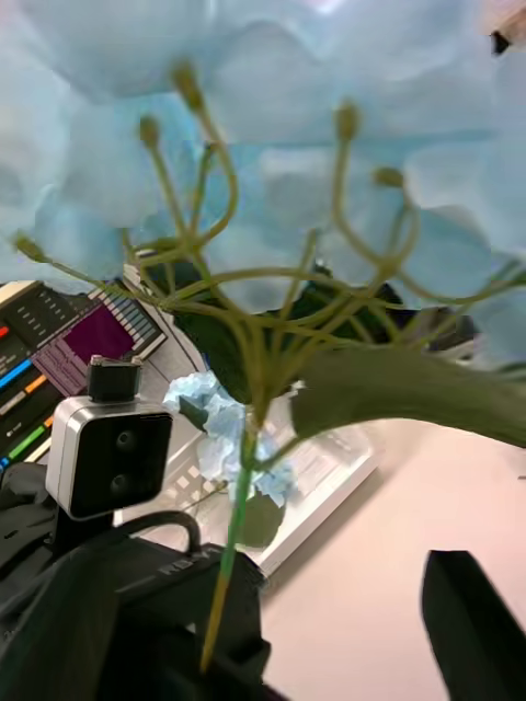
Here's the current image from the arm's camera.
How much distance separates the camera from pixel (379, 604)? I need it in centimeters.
42.8

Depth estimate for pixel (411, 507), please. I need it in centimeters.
49.5

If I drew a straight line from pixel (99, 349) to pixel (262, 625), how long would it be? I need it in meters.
1.595

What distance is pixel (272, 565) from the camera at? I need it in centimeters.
52.4

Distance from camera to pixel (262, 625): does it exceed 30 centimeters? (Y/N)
Y

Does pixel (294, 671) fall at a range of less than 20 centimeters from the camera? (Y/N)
N

